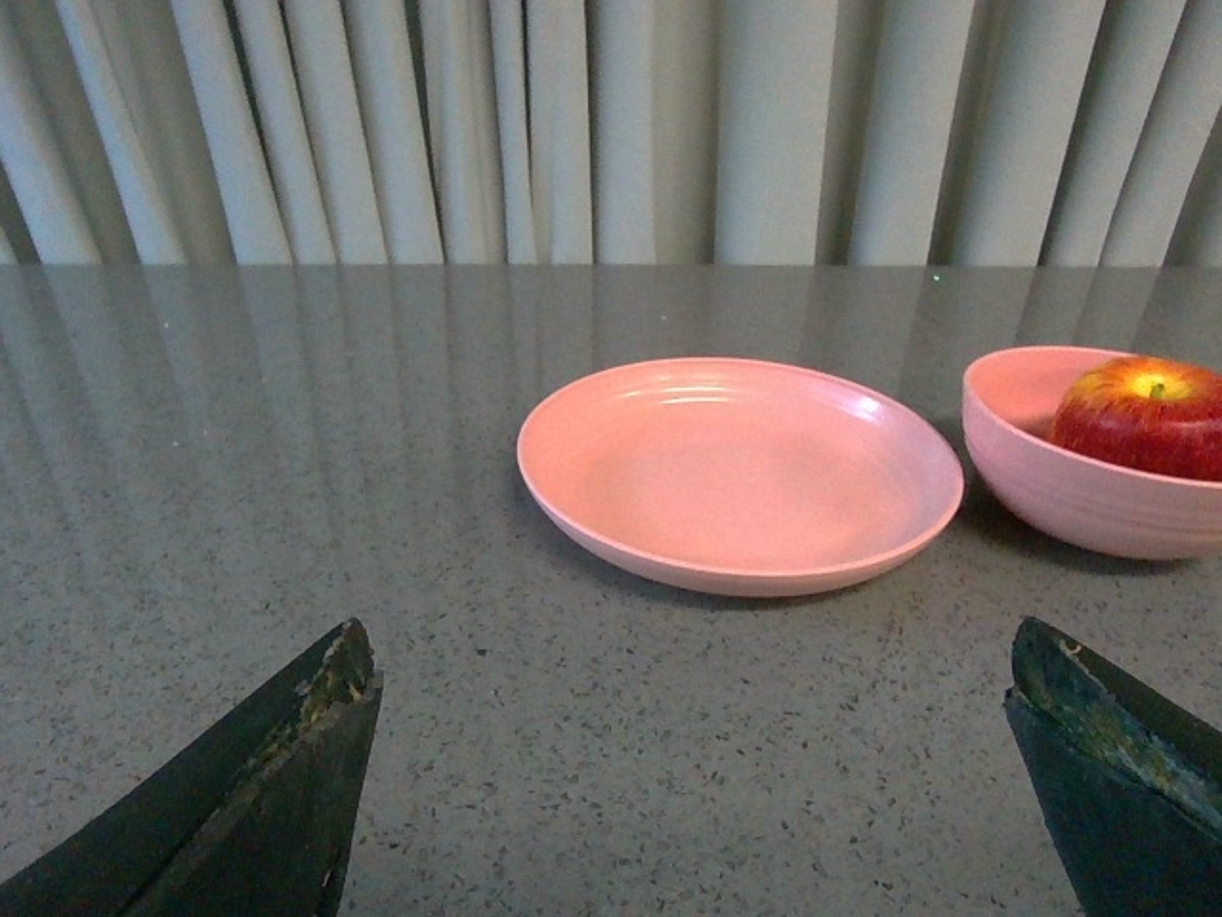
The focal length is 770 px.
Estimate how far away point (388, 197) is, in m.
0.683
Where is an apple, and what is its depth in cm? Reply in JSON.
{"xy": [1144, 417], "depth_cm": 29.9}
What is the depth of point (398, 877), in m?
0.192
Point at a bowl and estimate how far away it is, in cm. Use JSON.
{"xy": [1070, 499], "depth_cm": 28.0}
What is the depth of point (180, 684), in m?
0.249
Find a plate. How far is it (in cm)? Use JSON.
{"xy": [741, 476], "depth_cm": 36.2}
